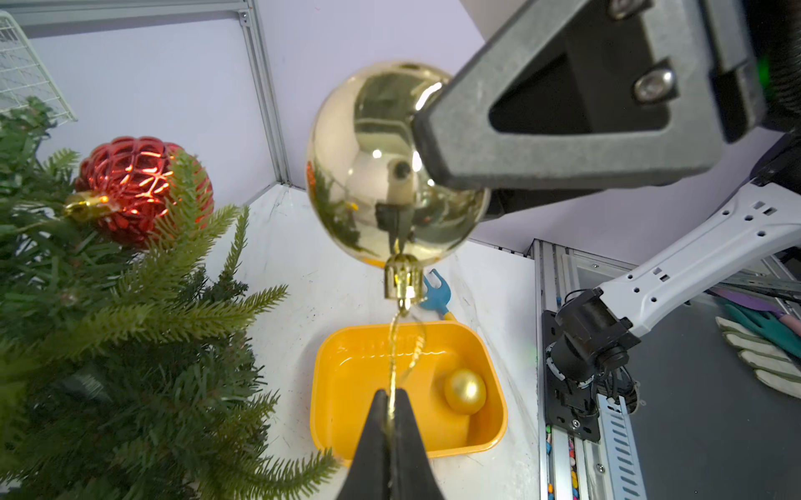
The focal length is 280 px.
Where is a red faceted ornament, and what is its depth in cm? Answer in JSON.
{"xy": [126, 171], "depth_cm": 13.0}
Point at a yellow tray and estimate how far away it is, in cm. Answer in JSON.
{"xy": [351, 367], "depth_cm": 44.6}
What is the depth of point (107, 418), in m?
0.180
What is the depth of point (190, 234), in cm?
14.2
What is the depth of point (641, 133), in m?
0.065
